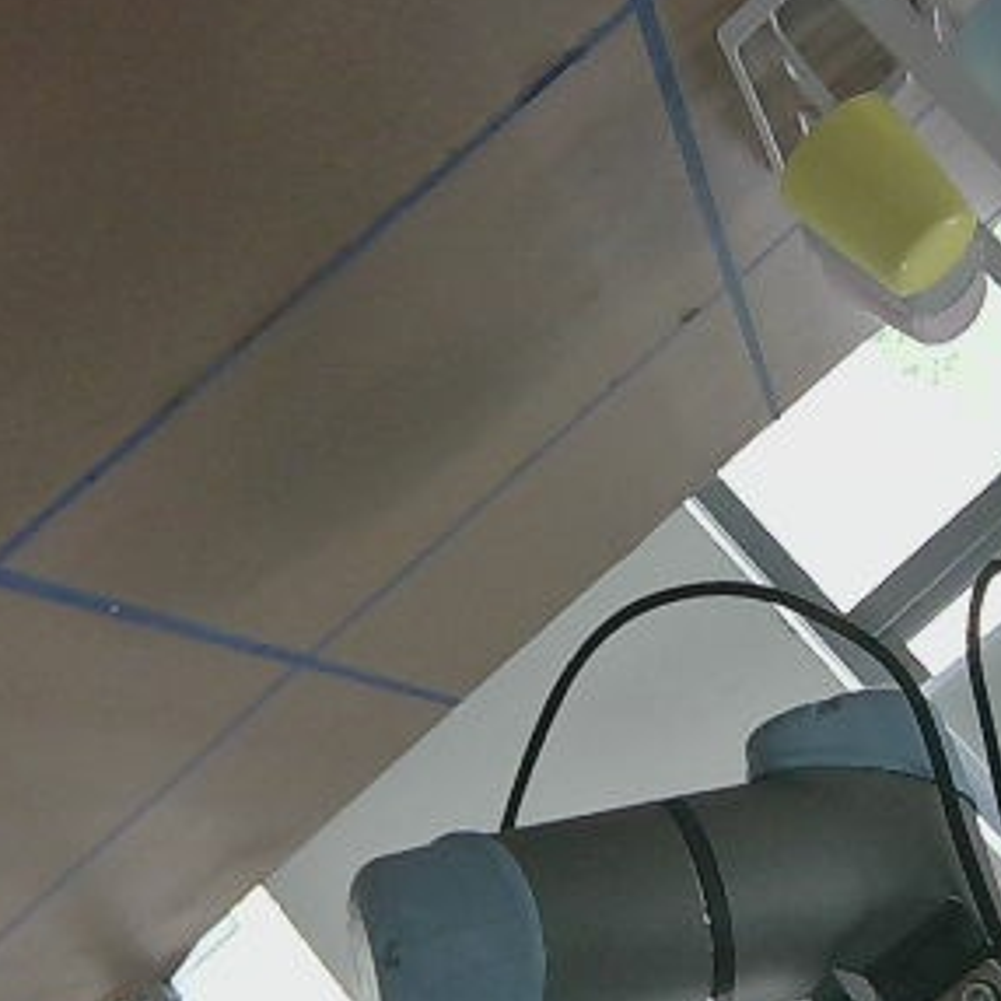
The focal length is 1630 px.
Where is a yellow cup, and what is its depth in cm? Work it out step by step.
Location: (876, 197)
Endpoints: (817, 127), (942, 278)
Apparent span = √((942 − 817)² + (278 − 127)²) = 196 px
True span ≈ 9.9 cm
Distance from the camera = focal length × true span ÷ apparent span = 1630 × 9.9 ÷ 196 = 82.3 cm
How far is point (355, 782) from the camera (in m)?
1.482
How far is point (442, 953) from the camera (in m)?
0.573
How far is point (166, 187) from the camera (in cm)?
61.2
